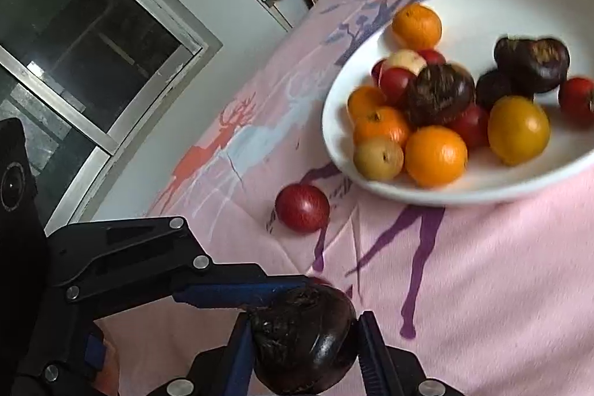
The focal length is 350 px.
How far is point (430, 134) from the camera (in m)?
0.18
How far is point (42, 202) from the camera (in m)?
1.10
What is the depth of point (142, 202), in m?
1.21
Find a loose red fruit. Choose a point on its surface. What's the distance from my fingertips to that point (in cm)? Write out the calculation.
Where the fingertips would meet: pixel (310, 331), depth ≈ 12.9 cm
Loose red fruit: pixel (302, 208), depth ≈ 24.6 cm
Ahead = object depth - fingertip depth = 24.6 - 12.9 = 11.7 cm
Right of the fingertips ≈ -0.4 cm
Down from the fingertips ≈ -5.4 cm
Total distance = √(ahead² + right² + down²) = √(11.7² + (-0.4)² + (-5.4)²) = 12.9 cm
